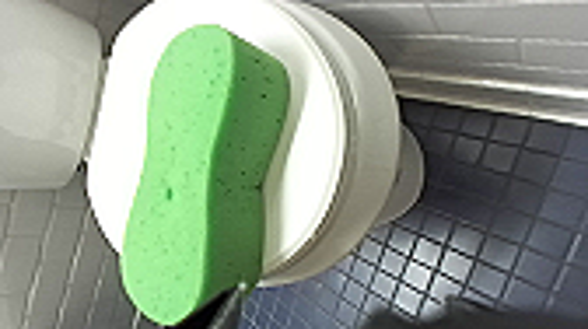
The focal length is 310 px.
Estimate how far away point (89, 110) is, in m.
0.508
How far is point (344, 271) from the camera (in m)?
0.697
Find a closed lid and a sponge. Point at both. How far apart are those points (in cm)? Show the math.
Closed lid: pixel (320, 176), depth ≈ 23.0 cm
Sponge: pixel (204, 166), depth ≈ 21.7 cm
Offset in the image plane ≈ 8.4 cm
Depth offset = 23.0 - 21.7 = 1.3 cm
Total distance = sqrt(offset in the image plane^2 + depth offset^2) = sqrt(8.4^2 + 1.3^2) = 8.5 cm
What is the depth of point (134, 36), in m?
0.407
